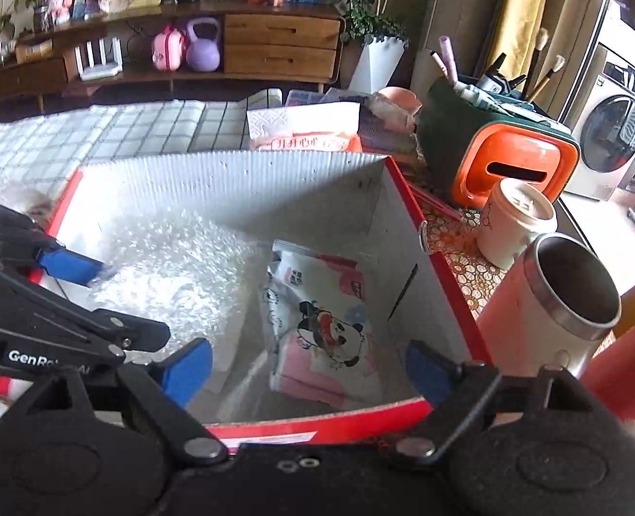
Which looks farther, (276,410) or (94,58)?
(94,58)

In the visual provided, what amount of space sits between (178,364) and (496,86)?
44.9cm

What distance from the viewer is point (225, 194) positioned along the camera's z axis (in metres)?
0.296

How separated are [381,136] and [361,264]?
0.633 feet

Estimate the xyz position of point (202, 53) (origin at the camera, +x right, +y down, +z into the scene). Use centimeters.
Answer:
(-49.6, -88.8, 132.9)

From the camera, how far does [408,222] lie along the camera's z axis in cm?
25.8

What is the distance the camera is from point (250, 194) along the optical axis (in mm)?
300

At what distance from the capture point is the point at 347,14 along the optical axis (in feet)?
4.236

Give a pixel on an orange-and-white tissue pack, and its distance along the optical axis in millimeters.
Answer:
(303, 128), 351 millimeters

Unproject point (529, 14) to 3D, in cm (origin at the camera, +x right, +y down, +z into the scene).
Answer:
(80.8, -92.2, 95.0)

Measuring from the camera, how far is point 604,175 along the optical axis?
141.6 centimetres

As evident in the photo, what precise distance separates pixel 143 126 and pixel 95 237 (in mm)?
279

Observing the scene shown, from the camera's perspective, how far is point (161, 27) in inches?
54.73

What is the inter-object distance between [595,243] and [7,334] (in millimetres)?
1848

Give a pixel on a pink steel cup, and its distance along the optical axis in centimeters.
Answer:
[555,307], 17.7 centimeters

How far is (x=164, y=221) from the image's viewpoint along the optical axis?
0.301 metres

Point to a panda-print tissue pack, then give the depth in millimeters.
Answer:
[323,322], 241 millimeters

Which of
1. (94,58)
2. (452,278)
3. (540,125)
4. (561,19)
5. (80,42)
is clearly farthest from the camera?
(94,58)

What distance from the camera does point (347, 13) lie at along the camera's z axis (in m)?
1.285

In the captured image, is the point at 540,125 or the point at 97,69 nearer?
the point at 540,125
